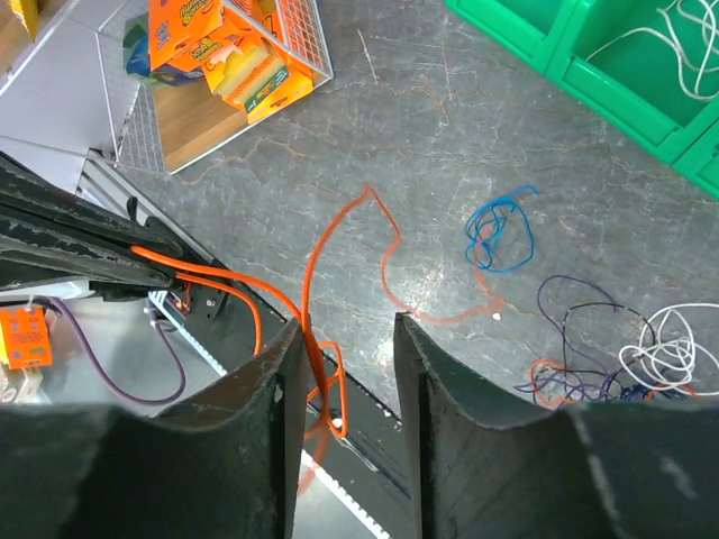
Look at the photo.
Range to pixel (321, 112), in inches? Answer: About 20 in from the camera.
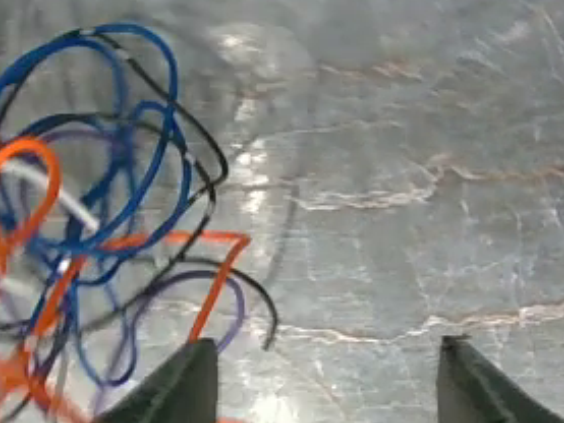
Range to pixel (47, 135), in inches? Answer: About 8 in from the camera.
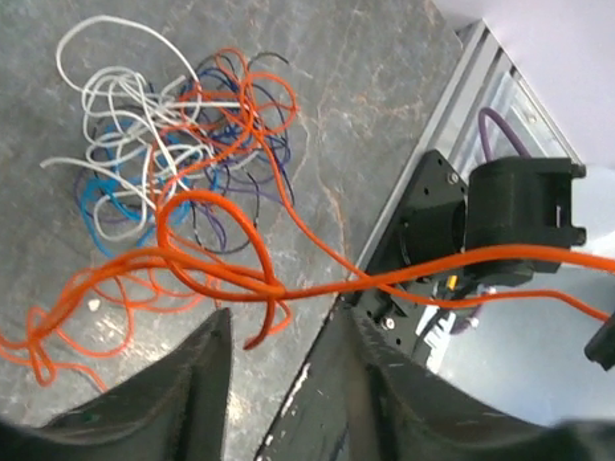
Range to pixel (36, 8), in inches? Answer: About 12 in from the camera.
